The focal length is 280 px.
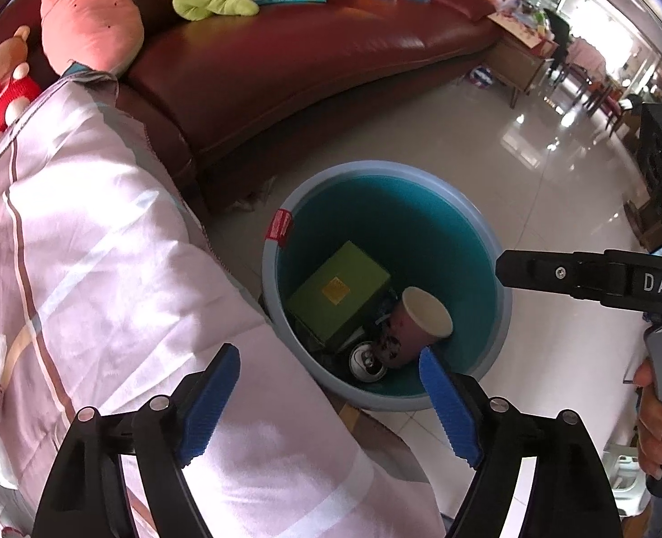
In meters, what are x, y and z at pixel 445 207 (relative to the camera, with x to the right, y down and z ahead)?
(0.126, -0.068, 0.283)

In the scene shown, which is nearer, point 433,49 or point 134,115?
point 134,115

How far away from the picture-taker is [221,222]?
69.2 cm

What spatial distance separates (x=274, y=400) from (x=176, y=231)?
11.0 cm

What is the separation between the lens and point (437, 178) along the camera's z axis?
27.1 centimetres

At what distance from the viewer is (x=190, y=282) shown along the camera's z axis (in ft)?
0.438

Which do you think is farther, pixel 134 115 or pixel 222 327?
pixel 134 115

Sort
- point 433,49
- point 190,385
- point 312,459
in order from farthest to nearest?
point 433,49
point 312,459
point 190,385

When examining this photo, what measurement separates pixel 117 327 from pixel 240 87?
42.0 centimetres

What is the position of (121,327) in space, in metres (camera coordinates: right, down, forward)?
(-0.117, 0.032, 0.120)

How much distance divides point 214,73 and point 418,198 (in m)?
0.392

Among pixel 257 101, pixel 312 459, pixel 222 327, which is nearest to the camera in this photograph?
pixel 312 459

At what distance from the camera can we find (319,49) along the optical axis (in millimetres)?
434

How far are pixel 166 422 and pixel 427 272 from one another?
35.3cm

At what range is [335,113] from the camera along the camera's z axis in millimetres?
607

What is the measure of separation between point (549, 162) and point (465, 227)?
144.0 cm

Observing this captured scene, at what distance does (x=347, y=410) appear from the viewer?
7.76 inches

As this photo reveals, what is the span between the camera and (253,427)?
4.42 inches

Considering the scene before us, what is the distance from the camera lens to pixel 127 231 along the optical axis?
138 millimetres

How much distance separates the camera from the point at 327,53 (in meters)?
0.443

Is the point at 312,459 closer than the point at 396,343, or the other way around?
the point at 312,459

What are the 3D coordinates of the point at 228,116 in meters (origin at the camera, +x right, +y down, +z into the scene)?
(-0.161, -0.245, 0.375)

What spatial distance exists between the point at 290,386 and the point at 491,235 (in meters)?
0.244
